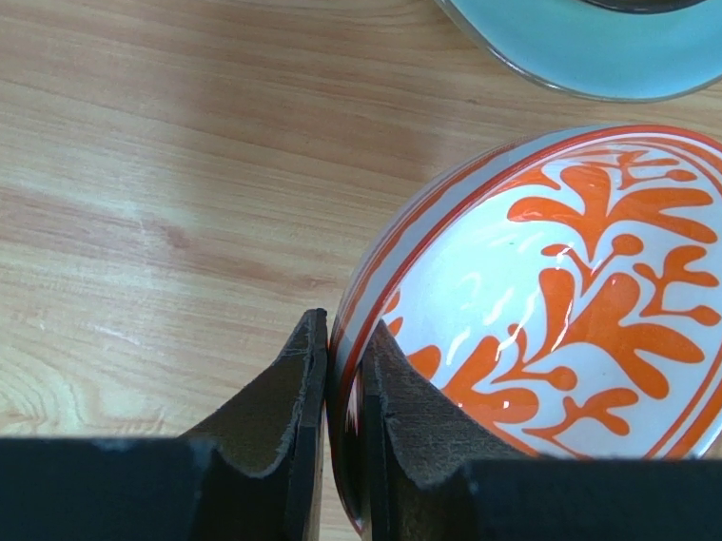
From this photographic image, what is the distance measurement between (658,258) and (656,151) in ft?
0.119

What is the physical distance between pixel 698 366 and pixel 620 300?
2.6cm

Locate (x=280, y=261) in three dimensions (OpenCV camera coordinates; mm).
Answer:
(-33, -4, 249)

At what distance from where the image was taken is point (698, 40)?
0.226m

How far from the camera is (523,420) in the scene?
7.31 inches

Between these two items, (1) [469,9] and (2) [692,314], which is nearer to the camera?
(2) [692,314]

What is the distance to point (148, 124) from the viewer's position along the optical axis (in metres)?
0.224

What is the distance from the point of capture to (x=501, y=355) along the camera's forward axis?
183 millimetres

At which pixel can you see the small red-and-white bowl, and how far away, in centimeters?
(588, 288), 18.1 centimeters

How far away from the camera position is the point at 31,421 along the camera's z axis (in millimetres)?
243

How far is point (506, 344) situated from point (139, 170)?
0.477ft

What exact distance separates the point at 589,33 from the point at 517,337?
112 millimetres

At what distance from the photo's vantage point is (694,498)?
0.108 feet

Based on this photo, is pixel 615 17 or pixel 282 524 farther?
pixel 615 17

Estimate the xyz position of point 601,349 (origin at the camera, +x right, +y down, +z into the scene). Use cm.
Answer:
(7.1, 2.3, 18.5)

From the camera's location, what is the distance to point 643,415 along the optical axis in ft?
0.585

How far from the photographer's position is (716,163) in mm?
146

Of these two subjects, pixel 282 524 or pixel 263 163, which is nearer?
pixel 282 524
